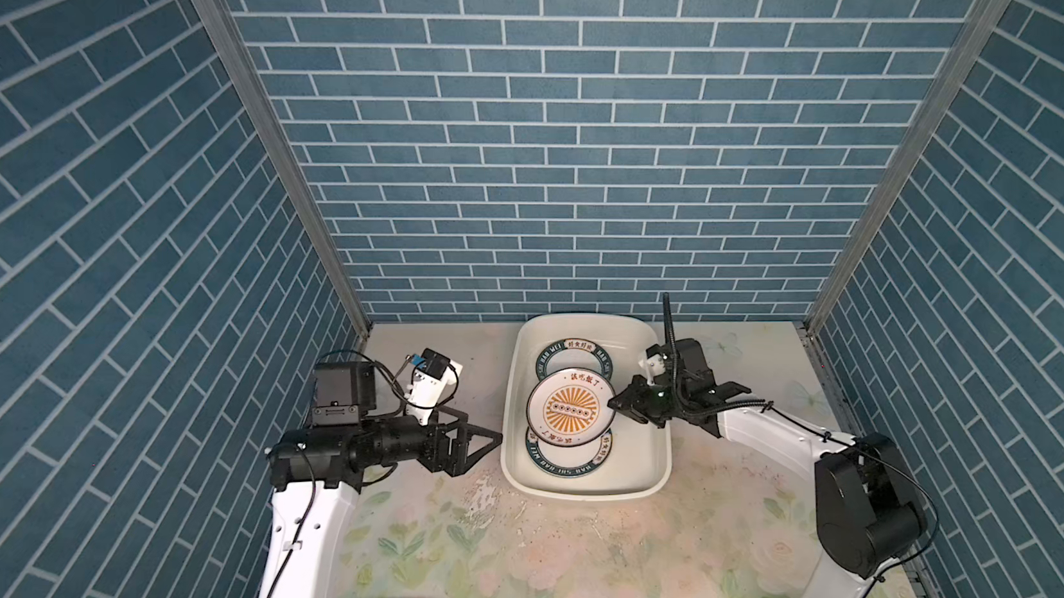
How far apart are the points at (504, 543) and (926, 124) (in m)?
1.093
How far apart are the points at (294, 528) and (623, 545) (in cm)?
59.5
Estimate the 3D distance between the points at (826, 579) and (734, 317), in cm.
79.3
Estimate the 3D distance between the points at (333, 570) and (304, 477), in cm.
9.2
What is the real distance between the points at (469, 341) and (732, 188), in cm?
72.1
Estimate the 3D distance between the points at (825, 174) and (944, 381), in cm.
45.8
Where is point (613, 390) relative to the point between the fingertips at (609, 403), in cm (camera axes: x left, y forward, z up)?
-0.8, 0.9, 2.6
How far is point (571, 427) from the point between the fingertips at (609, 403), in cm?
8.6
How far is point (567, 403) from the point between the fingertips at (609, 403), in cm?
8.7
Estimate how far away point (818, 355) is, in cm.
123.7
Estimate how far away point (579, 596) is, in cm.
80.9
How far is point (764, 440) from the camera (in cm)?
60.7
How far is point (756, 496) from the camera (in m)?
0.938
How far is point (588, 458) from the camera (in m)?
0.959
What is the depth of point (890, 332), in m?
0.983
